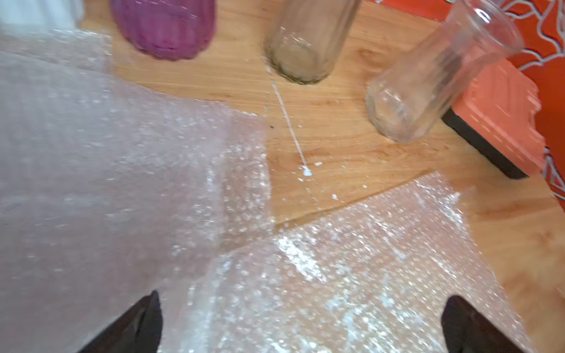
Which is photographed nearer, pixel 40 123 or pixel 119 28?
pixel 40 123

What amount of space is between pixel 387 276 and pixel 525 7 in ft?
2.361

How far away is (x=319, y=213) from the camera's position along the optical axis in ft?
1.014

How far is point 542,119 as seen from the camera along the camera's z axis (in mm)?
580

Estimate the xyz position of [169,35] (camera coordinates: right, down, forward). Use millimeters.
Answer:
(-115, -136, 284)

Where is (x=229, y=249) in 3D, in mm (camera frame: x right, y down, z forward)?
(-47, 60, 260)

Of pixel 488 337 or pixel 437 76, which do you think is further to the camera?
pixel 437 76

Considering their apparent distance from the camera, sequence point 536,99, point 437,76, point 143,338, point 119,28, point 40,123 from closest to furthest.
point 143,338 < point 40,123 < point 119,28 < point 437,76 < point 536,99

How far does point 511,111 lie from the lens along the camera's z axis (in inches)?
18.31

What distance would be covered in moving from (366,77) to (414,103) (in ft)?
0.363

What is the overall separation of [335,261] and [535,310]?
31.4 cm

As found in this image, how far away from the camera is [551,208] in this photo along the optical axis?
48.4 cm

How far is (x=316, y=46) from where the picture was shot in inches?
12.92

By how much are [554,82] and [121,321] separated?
0.833 meters

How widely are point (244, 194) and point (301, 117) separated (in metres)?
0.130

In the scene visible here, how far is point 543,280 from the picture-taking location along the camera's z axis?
0.398m

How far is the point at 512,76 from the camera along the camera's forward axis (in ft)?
1.744

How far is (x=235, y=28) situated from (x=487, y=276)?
46.2 centimetres

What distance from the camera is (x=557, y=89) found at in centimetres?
55.1

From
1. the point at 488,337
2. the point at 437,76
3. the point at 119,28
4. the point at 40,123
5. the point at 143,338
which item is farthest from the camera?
the point at 437,76

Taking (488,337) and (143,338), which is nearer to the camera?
(488,337)

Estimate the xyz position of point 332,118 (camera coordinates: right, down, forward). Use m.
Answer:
(0.071, -0.077, 0.375)

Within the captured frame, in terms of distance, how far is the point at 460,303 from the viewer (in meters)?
0.087
